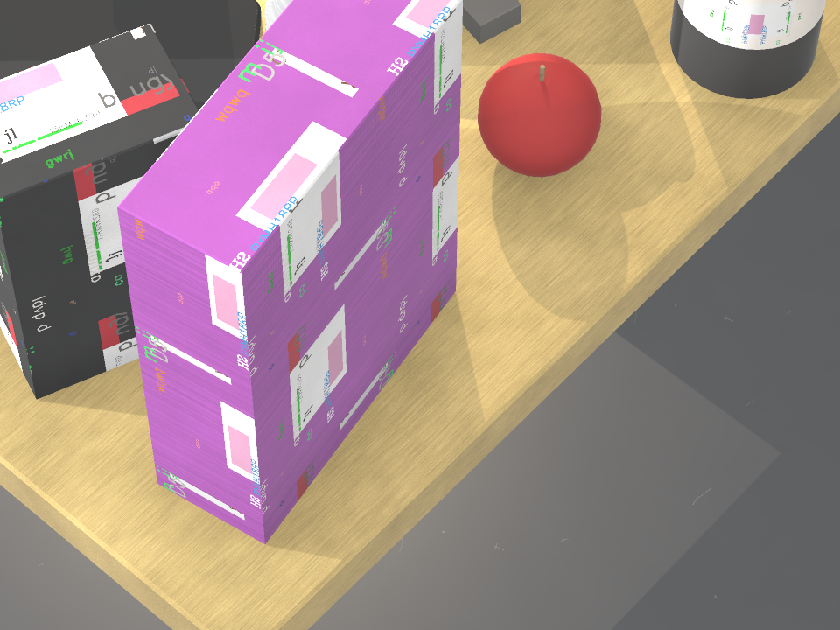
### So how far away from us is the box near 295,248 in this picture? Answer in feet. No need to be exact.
4 feet

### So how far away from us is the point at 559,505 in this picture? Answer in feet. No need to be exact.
7 feet

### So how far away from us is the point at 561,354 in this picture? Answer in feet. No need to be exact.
5 feet

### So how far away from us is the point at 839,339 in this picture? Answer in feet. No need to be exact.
7 feet

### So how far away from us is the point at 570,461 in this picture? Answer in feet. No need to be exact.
7 feet

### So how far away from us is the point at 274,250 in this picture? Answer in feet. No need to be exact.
4 feet

